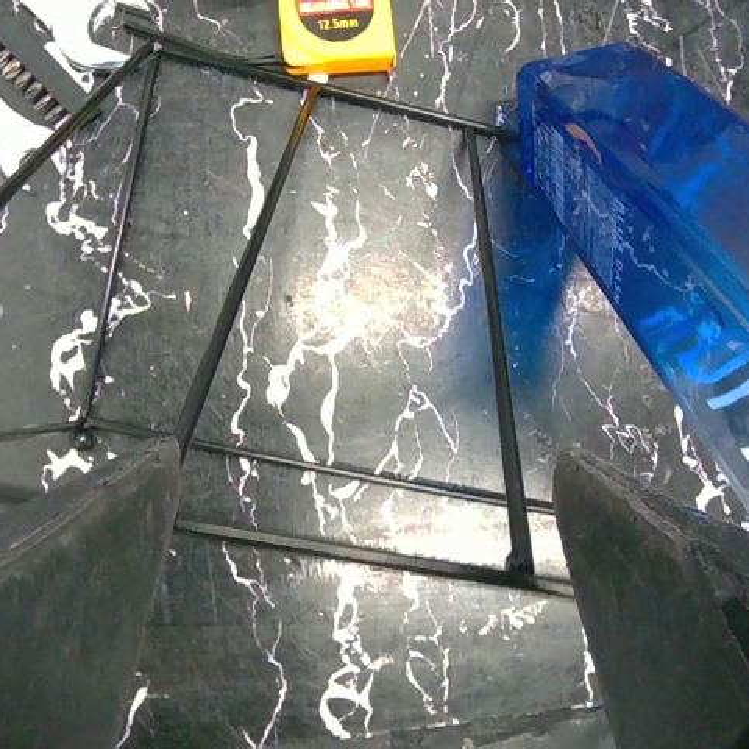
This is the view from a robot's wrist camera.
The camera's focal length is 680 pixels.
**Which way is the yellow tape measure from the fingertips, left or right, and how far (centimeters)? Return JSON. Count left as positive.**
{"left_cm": 1.6}

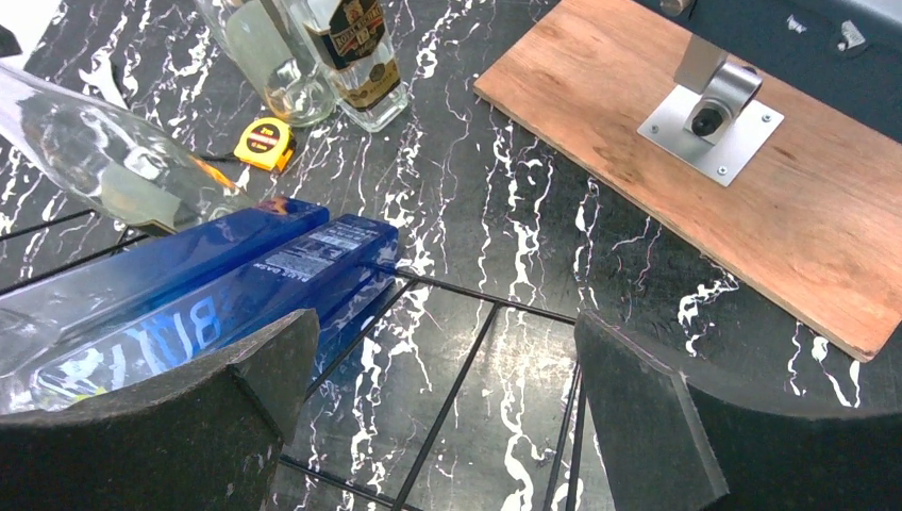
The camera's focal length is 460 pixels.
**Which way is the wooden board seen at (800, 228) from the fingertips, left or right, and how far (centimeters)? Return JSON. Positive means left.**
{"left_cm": -31.5}

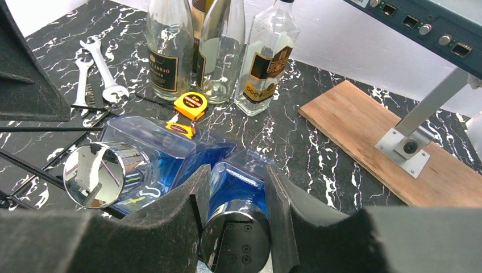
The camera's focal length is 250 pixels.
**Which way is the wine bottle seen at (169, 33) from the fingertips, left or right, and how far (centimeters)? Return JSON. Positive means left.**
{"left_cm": 11.1}

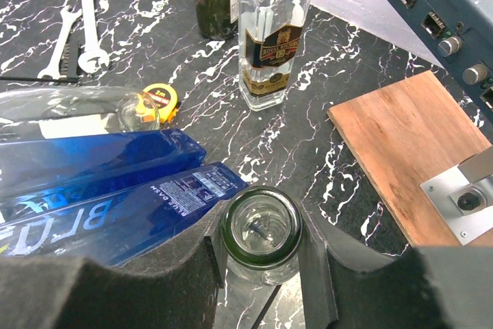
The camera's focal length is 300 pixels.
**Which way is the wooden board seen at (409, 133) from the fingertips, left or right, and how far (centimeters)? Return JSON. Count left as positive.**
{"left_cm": -23.3}

